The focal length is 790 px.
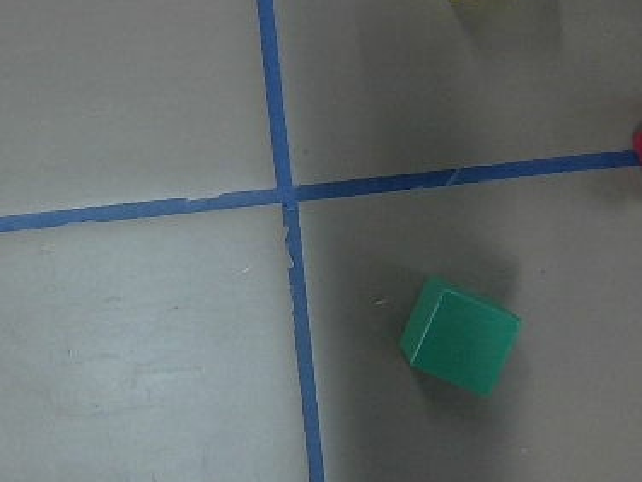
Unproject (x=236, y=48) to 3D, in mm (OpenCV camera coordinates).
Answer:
(-52, -118, 483)

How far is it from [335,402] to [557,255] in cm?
16.8

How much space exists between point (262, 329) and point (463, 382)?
0.129m

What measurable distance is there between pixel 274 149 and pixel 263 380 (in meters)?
0.148

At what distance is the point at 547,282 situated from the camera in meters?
0.512

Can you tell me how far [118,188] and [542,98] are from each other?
0.878ft

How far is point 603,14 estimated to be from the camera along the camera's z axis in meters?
0.493

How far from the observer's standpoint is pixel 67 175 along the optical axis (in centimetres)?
48.7

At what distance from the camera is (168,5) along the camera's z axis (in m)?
0.477

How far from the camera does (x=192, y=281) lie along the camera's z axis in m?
0.500

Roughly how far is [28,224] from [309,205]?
179 mm

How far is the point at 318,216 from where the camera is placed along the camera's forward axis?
49.9cm

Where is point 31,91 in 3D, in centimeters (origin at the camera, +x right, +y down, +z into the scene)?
(-18.0, -9.3, 47.9)

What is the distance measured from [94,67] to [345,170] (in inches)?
6.63

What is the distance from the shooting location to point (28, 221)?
1.605ft

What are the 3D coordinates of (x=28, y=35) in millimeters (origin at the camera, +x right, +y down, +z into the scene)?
(-181, -127, 475)

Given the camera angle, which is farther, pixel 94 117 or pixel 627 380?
pixel 627 380

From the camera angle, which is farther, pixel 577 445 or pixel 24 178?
pixel 577 445

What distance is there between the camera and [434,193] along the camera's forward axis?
1.645 feet

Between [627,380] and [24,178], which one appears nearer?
[24,178]

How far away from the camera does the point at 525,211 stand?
50.6 centimetres
